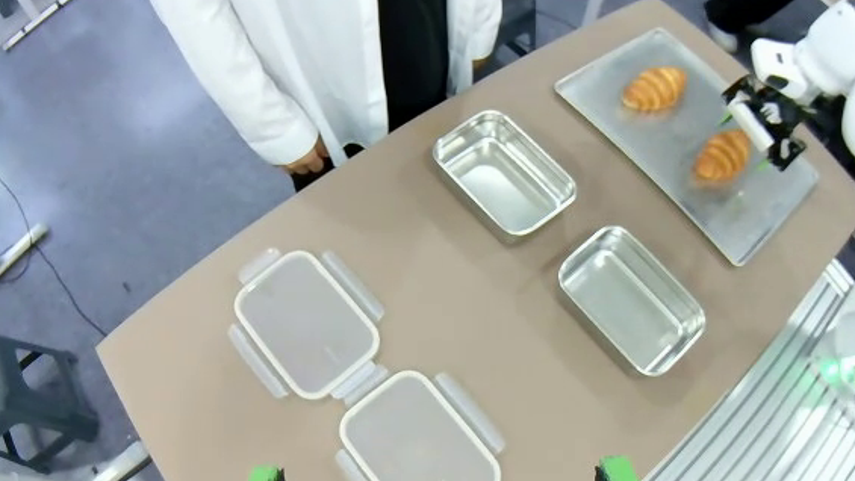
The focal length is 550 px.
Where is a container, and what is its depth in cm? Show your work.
Pixel: (513, 186)
Opposite edges: (459, 125), (547, 221)
Size in the image = sqrt((547 - 459)^2 + (221 - 125)^2) = 130 px
Real size ≈ 18.2 cm
Distance from the camera = focal length * real size / size in the image = 550 * 18.2 / 130 = 77.0 cm
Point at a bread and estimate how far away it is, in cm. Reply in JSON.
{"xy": [659, 88], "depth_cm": 78.4}
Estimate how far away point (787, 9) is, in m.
2.226
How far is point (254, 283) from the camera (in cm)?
70.2
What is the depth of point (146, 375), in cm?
66.7
